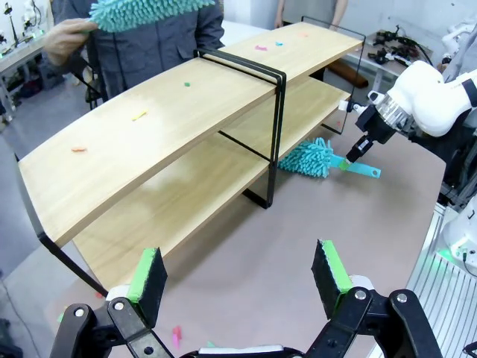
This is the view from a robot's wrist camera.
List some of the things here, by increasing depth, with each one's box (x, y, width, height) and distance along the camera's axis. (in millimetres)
wooden shelf: [19, 24, 341, 222]; 294 mm
wooden shelf: [74, 78, 275, 211]; 488 mm

